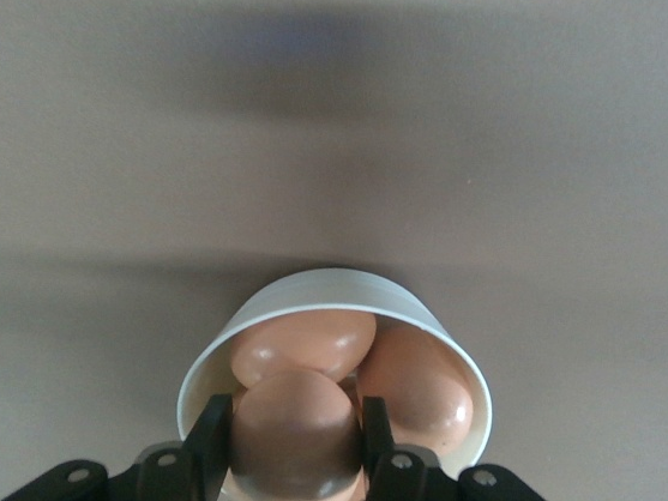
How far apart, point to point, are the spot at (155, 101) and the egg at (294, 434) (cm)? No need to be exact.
12 centimetres
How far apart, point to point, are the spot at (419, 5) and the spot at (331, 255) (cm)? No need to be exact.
10 centimetres
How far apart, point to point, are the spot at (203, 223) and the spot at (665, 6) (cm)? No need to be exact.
18 centimetres
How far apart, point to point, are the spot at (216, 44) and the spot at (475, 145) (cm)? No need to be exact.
10 centimetres
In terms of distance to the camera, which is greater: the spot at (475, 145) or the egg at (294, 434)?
the spot at (475, 145)
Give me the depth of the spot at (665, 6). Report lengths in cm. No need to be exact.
15 centimetres
